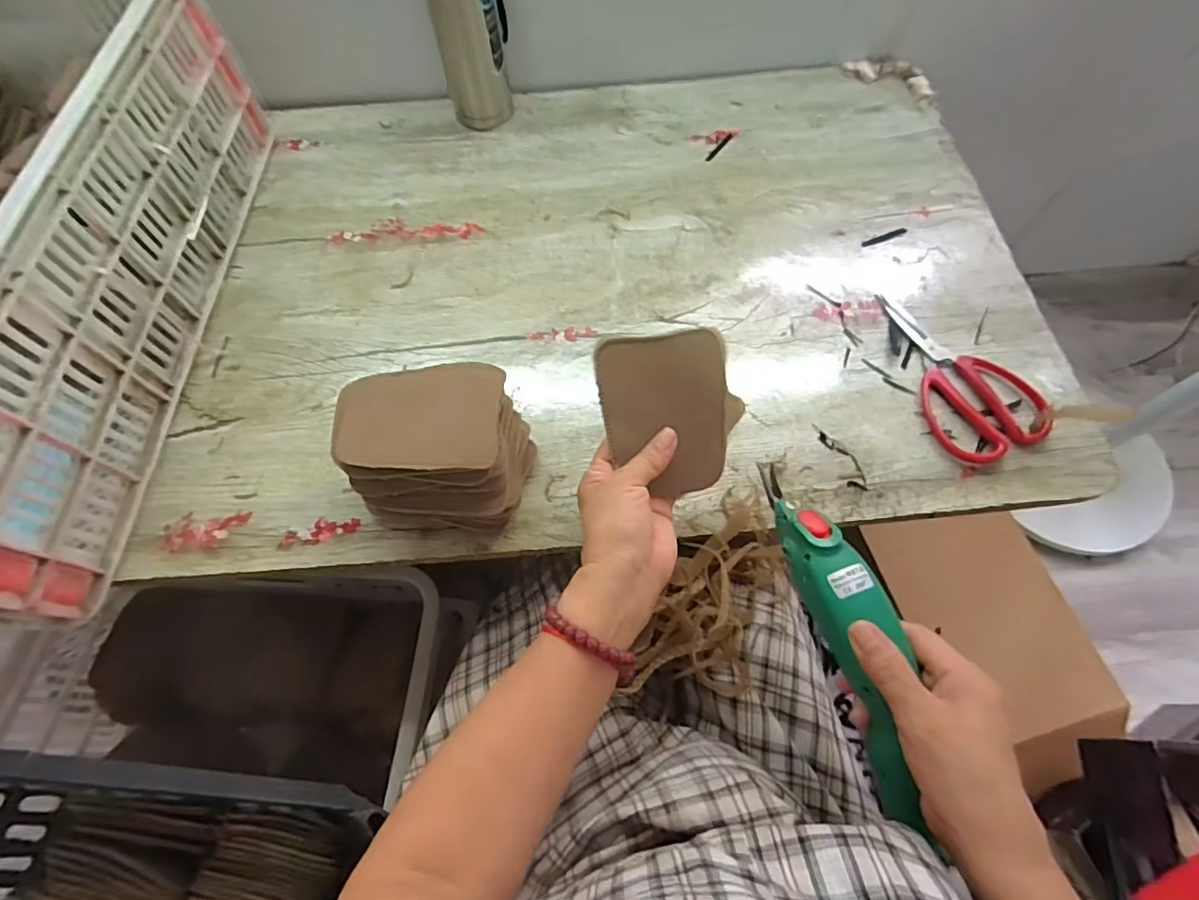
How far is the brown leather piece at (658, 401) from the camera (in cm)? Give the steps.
Edges: (673, 331), (673, 500)
Actual size across the view ≈ 12.0 cm
Size in the image = 500 - 331 = 169 px
Focal length ≈ 560 px
Depth = focal length × actual size / size in the image = 560 × 12.0 / 169 = 39.8 cm
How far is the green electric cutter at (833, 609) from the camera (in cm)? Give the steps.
Edges: (773, 469), (918, 831)
Actual size across the view ≈ 24.6 cm
Size in the image = √((918 - 773)² + (831 - 469)²) = 390 px
Depth = focal length × actual size / size in the image = 560 × 24.6 / 390 = 35.3 cm
